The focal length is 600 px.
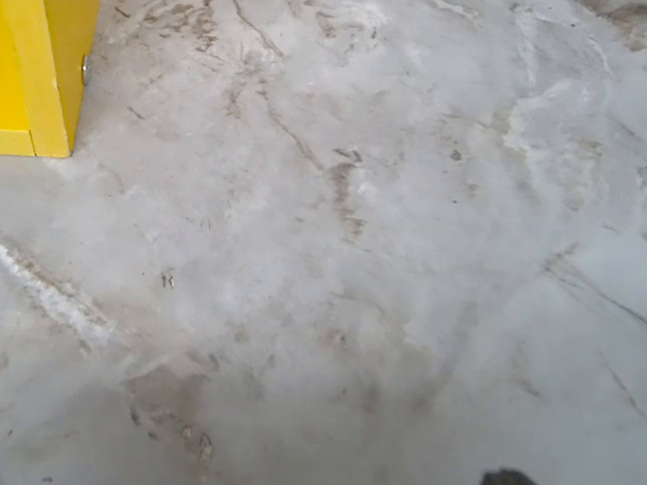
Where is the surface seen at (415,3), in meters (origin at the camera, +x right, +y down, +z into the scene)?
(0.040, -0.100, 0.273)

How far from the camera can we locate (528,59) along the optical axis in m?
0.265

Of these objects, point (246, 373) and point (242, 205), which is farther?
point (242, 205)

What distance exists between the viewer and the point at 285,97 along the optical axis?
0.744 feet

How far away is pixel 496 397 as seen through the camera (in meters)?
0.187

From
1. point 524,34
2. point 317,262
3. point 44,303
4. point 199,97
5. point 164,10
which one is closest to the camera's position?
point 44,303

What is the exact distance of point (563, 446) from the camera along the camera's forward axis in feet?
0.604

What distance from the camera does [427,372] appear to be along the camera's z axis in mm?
185

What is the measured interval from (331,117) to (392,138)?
0.075ft

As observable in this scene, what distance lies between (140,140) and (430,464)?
5.00 inches

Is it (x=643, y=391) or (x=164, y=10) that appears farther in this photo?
(x=164, y=10)

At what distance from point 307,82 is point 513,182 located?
0.262 ft

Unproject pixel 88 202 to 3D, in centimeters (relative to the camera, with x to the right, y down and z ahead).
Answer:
(-7.7, -1.2, 18.5)

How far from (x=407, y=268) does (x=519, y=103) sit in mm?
91

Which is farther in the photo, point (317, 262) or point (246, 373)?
point (317, 262)

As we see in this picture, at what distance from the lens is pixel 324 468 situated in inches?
6.50

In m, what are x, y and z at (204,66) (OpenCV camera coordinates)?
(-0.047, -0.064, 0.226)

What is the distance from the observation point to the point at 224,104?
0.219 m

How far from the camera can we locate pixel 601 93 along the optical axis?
0.263m

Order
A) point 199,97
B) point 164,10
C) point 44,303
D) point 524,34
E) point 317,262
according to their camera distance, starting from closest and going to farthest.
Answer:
point 44,303
point 317,262
point 199,97
point 164,10
point 524,34

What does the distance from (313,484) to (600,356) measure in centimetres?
9.4

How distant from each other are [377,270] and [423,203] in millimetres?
32

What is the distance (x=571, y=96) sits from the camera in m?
0.258
